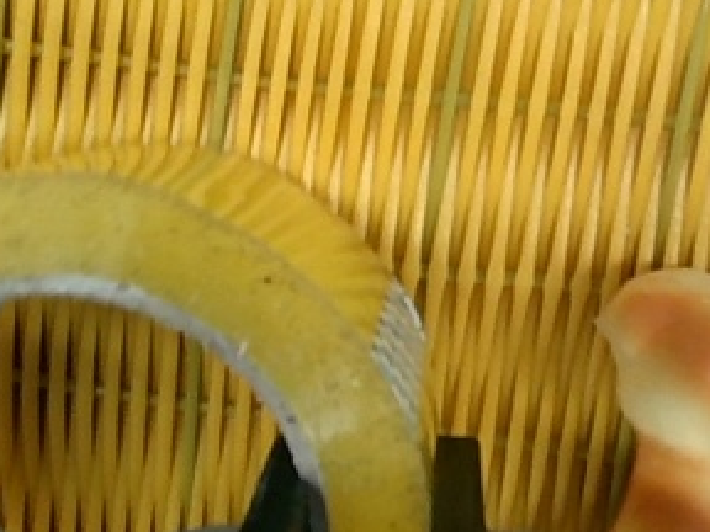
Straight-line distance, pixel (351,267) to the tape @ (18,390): 0.088 m.
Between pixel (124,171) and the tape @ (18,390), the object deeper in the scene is the tape @ (18,390).
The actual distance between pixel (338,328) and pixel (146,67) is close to 0.078 m.
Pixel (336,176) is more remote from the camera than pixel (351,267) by 0.026 m.
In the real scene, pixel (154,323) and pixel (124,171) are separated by 0.051 m, point to point.
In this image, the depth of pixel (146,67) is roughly 0.183 m.
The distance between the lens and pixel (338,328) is 0.132 m.
